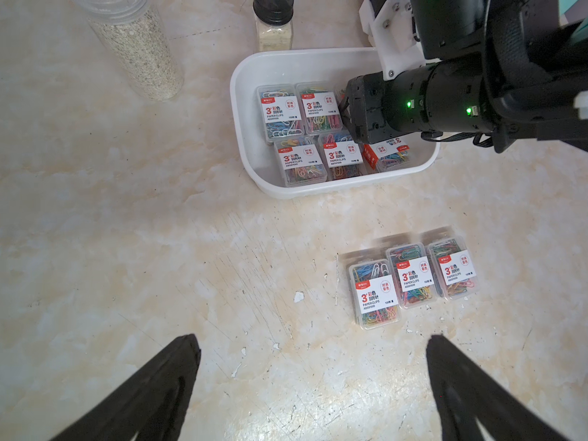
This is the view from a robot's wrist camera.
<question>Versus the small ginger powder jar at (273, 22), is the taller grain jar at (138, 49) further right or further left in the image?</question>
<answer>Left.</answer>
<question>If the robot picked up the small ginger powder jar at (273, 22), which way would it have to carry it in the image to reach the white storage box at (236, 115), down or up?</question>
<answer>Down.</answer>
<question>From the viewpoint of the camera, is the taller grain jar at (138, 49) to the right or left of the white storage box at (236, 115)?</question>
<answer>Left.</answer>
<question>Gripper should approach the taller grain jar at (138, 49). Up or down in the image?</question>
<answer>Up.</answer>
